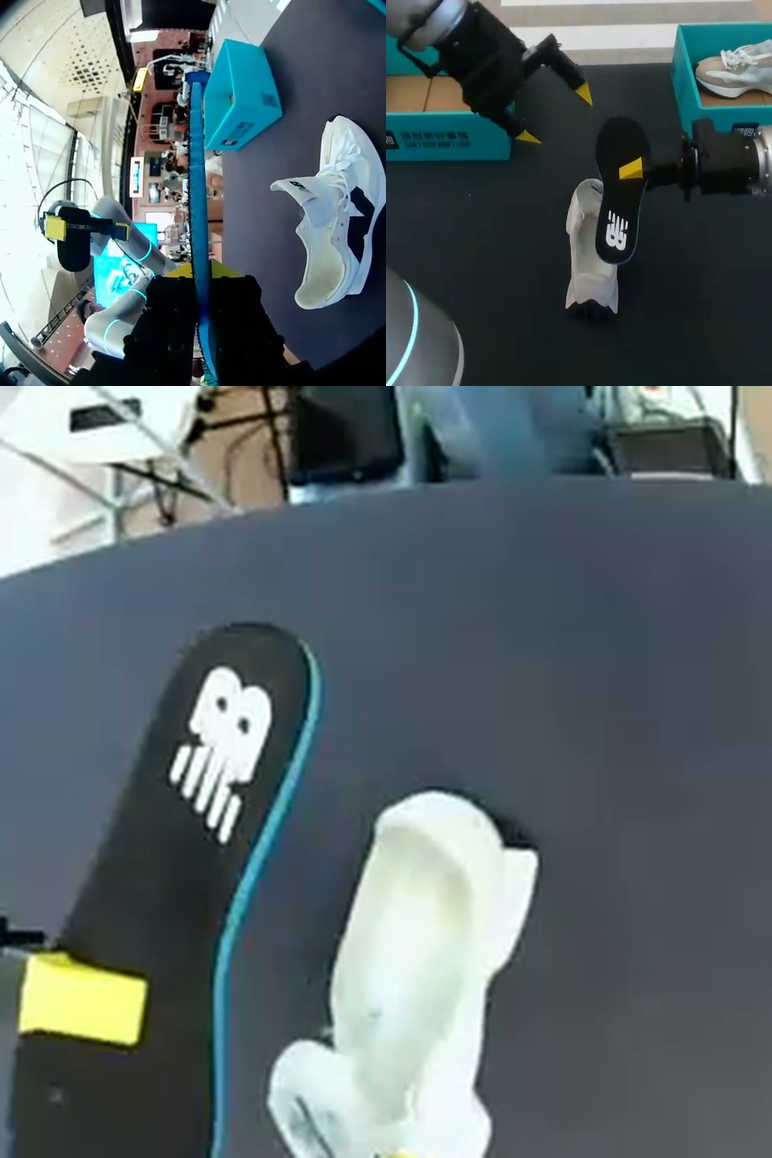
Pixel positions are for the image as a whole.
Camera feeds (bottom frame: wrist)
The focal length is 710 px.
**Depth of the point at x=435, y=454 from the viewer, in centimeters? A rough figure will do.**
About 108 centimeters

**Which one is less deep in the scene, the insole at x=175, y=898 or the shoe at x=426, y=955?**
The insole

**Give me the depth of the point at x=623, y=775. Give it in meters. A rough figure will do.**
About 0.44 meters

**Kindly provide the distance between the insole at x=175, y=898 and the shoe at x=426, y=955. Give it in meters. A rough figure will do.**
About 0.21 meters

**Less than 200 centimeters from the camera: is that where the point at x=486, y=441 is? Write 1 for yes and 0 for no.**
1

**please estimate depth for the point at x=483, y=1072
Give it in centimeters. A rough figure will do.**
About 42 centimeters

